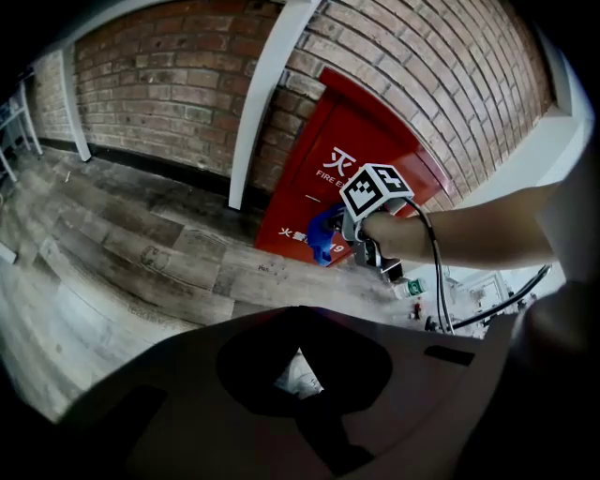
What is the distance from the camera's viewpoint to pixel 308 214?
0.355 m

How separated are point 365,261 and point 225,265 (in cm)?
43.0

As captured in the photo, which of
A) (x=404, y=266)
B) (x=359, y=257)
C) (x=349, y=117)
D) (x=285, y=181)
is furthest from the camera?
(x=404, y=266)

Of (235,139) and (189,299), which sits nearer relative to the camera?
(189,299)

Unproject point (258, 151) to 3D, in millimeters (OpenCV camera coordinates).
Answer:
(-144, -300, 433)

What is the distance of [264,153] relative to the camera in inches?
17.25

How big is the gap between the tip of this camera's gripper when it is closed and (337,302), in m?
0.524

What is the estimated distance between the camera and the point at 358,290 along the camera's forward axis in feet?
2.123

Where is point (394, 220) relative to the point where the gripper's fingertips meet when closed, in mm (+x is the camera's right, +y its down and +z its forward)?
(130, -80, 77)

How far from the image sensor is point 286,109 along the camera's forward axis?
32.3 centimetres

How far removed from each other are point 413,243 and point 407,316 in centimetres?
90.7

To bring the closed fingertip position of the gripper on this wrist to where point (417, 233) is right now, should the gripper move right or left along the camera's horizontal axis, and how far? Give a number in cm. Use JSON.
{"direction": "right", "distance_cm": 14.6}

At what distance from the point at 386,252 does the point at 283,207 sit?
24.5 centimetres

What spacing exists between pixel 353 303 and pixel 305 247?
0.368 metres

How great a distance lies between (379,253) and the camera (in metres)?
0.219

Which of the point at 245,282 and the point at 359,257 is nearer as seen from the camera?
the point at 359,257

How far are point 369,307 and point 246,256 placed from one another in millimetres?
623

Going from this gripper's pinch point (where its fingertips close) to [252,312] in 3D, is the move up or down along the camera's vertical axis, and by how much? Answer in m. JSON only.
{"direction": "down", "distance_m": 0.185}

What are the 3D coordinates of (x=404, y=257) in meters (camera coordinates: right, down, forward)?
(0.155, 0.028, 0.183)

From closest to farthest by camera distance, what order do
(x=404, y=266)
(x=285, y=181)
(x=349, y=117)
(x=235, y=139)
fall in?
(x=349, y=117) → (x=285, y=181) → (x=235, y=139) → (x=404, y=266)

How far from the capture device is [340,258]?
52.8 cm

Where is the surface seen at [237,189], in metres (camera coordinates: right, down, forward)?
(-0.229, -0.179, 0.480)

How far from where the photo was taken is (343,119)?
176 mm

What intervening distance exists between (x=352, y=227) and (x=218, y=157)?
1.757 ft

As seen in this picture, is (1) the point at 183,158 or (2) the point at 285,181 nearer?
(2) the point at 285,181

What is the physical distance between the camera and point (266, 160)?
1.511 feet

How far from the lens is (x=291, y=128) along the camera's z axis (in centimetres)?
37.0
